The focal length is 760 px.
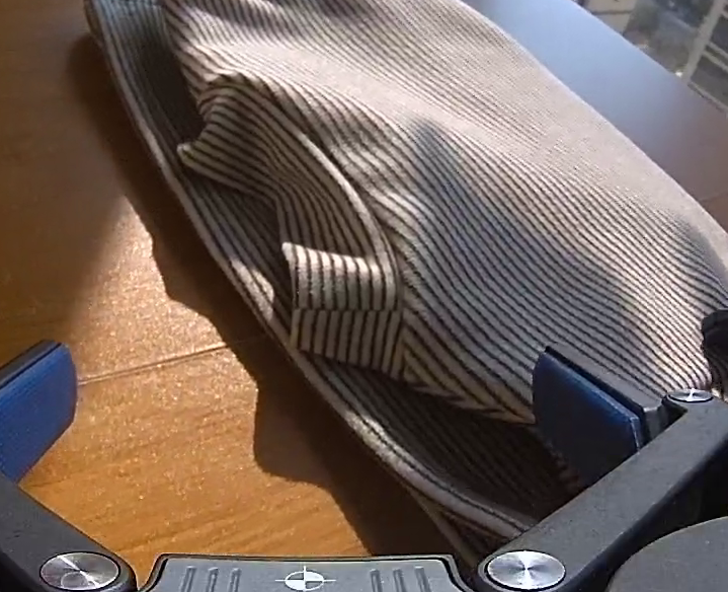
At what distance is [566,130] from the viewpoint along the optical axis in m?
0.30

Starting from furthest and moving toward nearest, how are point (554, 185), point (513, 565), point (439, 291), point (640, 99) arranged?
point (640, 99), point (554, 185), point (439, 291), point (513, 565)

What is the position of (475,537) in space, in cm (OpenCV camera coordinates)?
(3.1, 6.7, 20.0)

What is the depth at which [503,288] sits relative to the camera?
227 millimetres

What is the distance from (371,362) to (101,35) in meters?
0.20

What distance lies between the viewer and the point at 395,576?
6.9 centimetres

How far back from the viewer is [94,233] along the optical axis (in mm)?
247

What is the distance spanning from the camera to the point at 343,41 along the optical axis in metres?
0.31

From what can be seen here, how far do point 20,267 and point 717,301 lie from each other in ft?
0.77

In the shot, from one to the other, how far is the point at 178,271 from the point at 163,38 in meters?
0.13

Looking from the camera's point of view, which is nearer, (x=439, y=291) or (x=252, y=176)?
(x=439, y=291)

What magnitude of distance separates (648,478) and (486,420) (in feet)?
0.47

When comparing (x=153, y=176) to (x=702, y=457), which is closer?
(x=702, y=457)

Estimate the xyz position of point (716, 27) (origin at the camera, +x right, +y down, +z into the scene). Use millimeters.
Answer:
(549, -386, 1024)

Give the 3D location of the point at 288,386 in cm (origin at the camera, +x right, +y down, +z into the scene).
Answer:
(-2.2, 2.7, 22.6)

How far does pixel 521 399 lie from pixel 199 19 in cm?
20.4

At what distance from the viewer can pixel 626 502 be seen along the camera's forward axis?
0.08 metres

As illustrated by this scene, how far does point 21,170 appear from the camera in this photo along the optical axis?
0.26 metres

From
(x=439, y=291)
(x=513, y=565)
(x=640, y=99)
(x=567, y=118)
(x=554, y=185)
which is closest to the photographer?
(x=513, y=565)

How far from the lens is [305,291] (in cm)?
22.2

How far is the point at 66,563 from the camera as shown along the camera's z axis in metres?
0.07

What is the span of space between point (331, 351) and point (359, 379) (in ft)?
0.04
